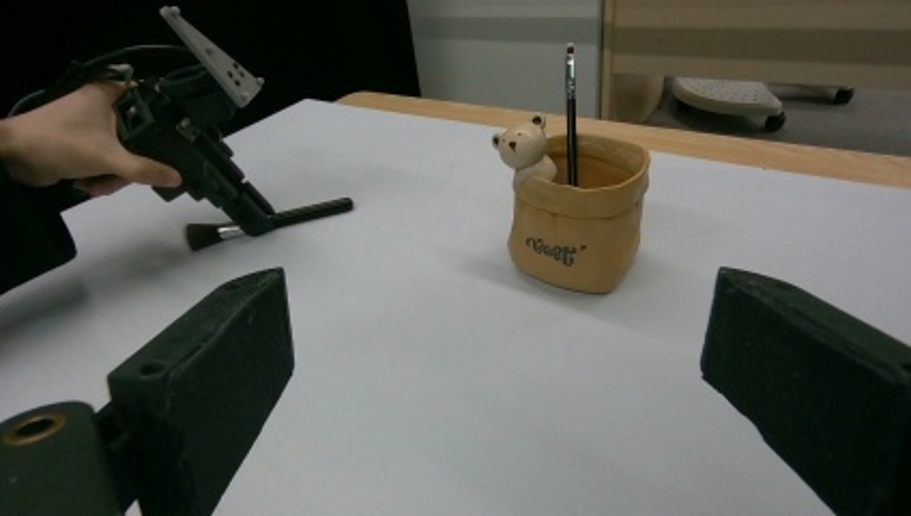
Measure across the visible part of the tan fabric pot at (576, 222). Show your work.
Real size ≈ 9.7 cm
Edge pixels: (566, 286), (591, 136)
Size in the image = sqrt((591 - 566)^2 + (286 - 136)^2) = 152 px
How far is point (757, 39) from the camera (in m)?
1.20
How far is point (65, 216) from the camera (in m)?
0.50
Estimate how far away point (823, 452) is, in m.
0.07
